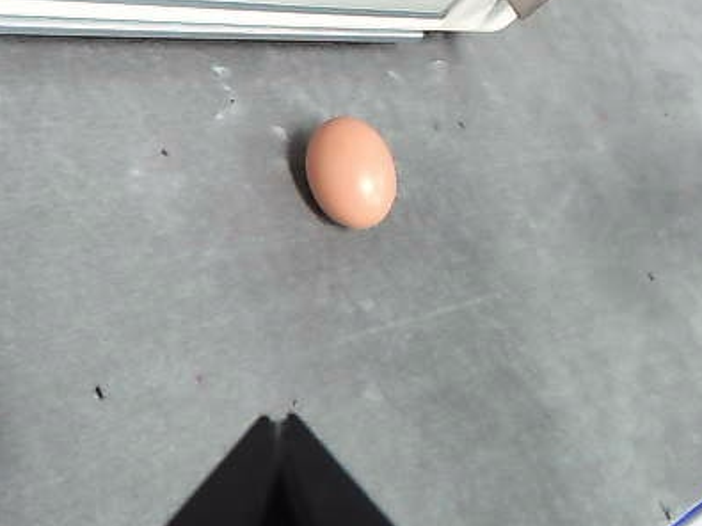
What is the depth separation between the point at (84, 416) and the egg near (351, 171), the farther of the two? Round it. Answer in a sentence.
The egg near (351, 171) is farther from the camera than the point at (84, 416) by 10 cm.

Could you figure out which of the point at (91, 146) and the point at (134, 500) is farther away? Answer in a sentence.
Of the point at (91, 146) and the point at (134, 500), the more remote from the camera is the point at (91, 146).

How far from the camera would you say the point at (0, 50) is? Round it. Answer in a sentence.
The point at (0, 50) has a depth from the camera of 34 cm.

What depth would a depth sensor at the camera report for the point at (285, 366)? Round it. Answer in a sentence.
The distance from the camera to the point at (285, 366) is 36 cm.

Tell me which of the point at (313, 162) and the point at (91, 292) sits nearer to the lens. Answer in a sentence.
Of the point at (313, 162) and the point at (91, 292), the one in front from the camera's view is the point at (91, 292).

